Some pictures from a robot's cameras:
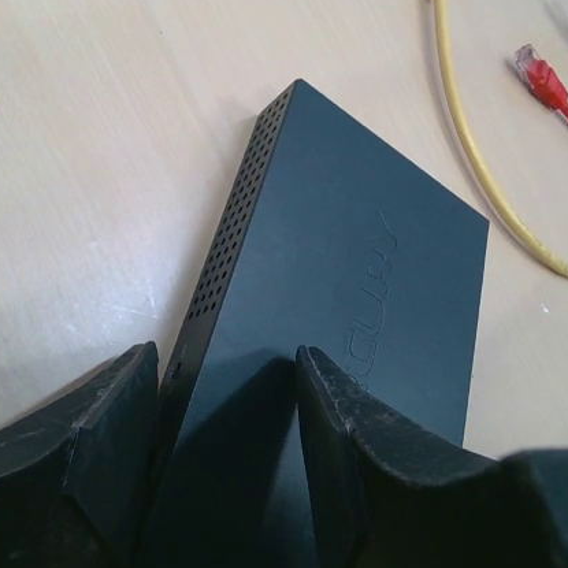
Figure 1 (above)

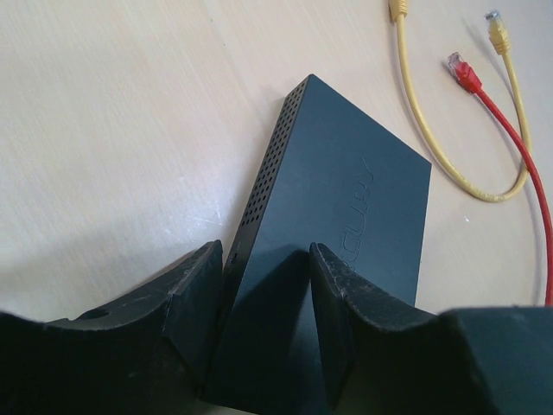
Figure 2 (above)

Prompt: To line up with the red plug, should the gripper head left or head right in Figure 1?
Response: Right.

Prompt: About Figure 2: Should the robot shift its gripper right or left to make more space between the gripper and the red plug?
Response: Left.

